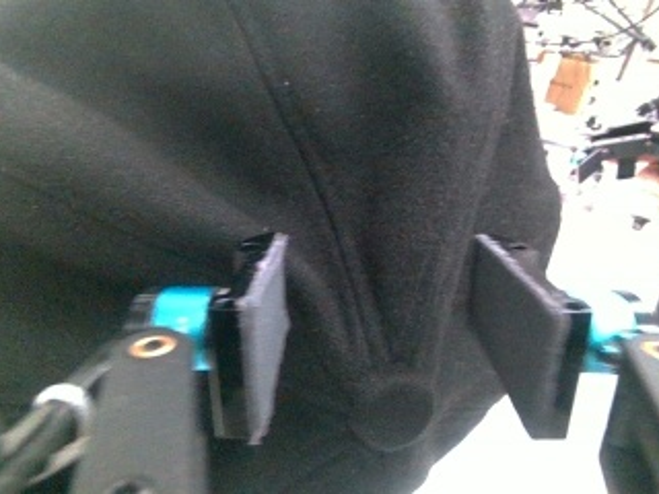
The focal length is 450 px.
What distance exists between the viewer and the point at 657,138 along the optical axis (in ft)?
1.43

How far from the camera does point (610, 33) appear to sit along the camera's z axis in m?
1.71

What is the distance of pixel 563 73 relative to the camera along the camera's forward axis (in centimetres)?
313.6

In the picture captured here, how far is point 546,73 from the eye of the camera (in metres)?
3.09

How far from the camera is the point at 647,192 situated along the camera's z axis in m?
0.46

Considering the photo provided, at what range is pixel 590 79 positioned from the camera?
303.7cm
